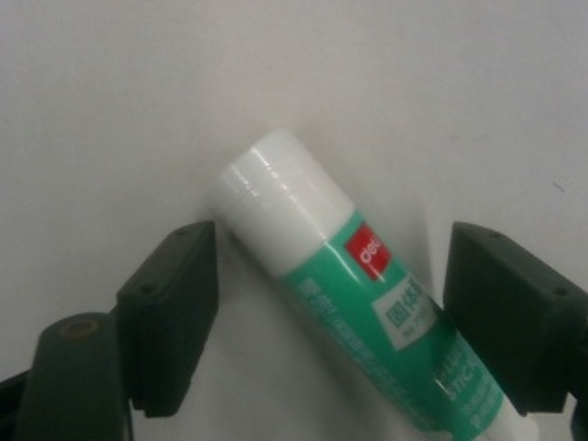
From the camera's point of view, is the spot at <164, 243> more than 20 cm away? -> no
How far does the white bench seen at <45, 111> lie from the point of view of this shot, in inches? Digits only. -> 4.0
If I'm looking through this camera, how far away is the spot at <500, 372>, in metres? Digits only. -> 0.070
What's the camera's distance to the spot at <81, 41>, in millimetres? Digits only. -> 103
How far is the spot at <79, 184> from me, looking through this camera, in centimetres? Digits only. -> 10.3
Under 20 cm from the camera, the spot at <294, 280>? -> yes
